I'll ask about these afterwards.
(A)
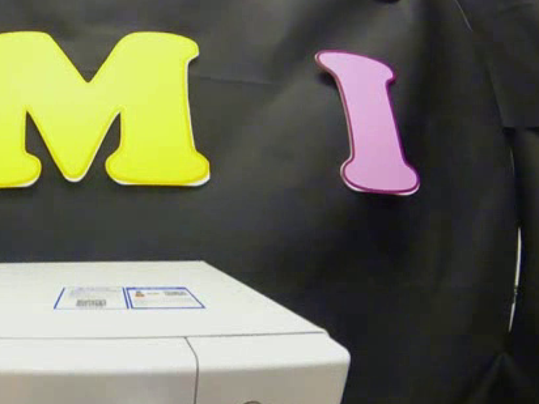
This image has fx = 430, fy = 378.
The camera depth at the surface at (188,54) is 59.4 centimeters.
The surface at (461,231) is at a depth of 75.1 centimeters.
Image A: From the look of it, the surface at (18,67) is 48.3 centimeters from the camera.
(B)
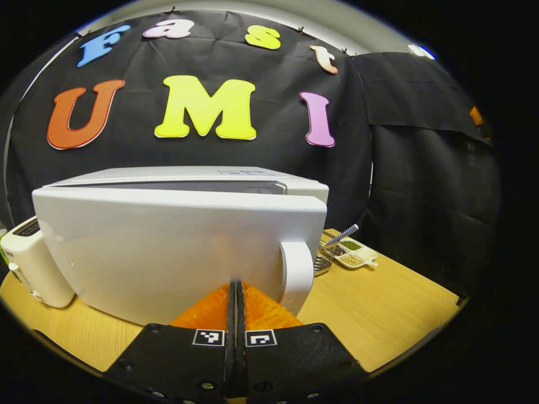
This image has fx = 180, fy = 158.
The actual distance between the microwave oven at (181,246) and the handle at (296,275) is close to 8.8 centimeters.
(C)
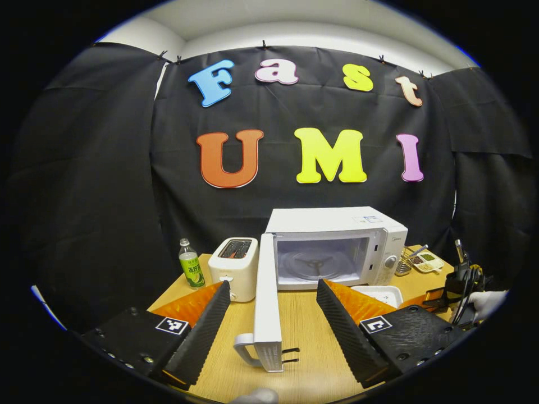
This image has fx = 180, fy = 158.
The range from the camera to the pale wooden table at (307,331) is 31.7 centimeters.
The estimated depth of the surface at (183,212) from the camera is 76.4 centimeters.
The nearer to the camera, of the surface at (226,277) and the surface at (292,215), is the surface at (226,277).
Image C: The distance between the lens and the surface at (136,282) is 56.4 centimeters.
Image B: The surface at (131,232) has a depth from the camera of 10.3 centimeters.
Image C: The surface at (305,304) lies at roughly 42.3 centimeters from the camera.
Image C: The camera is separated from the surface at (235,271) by 41.0 centimeters.
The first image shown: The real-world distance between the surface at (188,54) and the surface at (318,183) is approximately 28.5 centimeters.
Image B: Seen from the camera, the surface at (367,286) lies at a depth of 34.1 centimeters.
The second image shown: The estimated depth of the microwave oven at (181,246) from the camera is 11.6 centimeters.
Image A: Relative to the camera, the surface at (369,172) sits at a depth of 66.0 centimeters.
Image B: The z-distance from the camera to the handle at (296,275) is 12.0 centimeters.
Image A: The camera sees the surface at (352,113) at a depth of 66.9 centimeters.
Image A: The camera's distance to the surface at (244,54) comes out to 63.3 centimeters.
